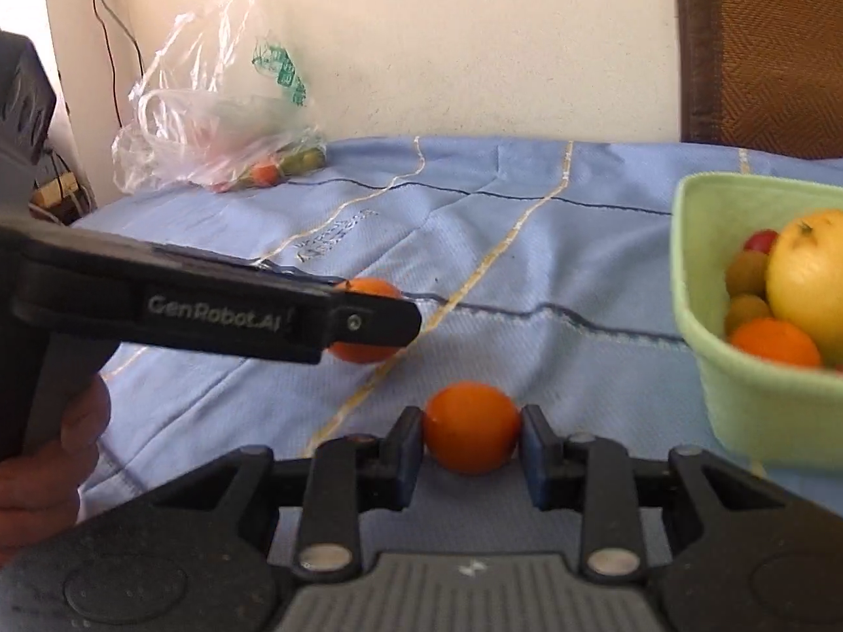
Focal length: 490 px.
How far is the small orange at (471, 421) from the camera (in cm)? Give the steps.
Physical size ≈ 2.6 cm
Opposite edges: (461, 473), (479, 383)
Size in the image = √((479 − 461)² + (473 − 383)²) = 92 px
Distance from the camera = focal length × physical size / size in the image = 490 × 2.6 / 92 = 13.8 cm
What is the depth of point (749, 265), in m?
0.20
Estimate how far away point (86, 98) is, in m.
0.62
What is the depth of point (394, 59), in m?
0.47
